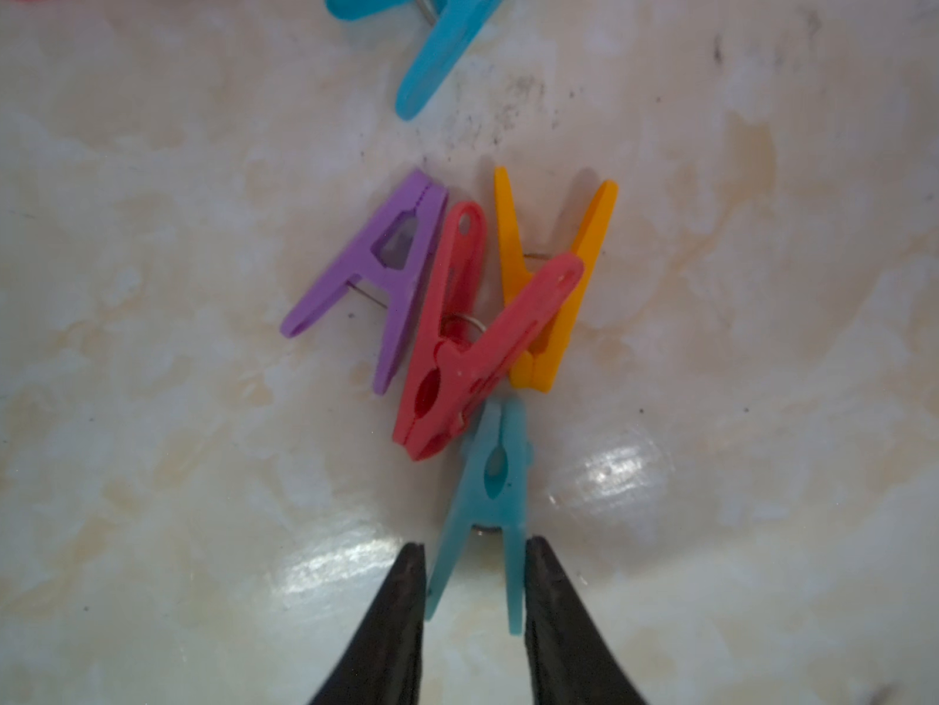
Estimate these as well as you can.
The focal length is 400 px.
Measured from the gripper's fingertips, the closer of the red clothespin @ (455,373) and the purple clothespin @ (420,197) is the red clothespin.
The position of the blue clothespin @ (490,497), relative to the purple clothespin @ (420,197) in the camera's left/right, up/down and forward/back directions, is 1.7 cm right, 6.8 cm down and 0.2 cm forward.
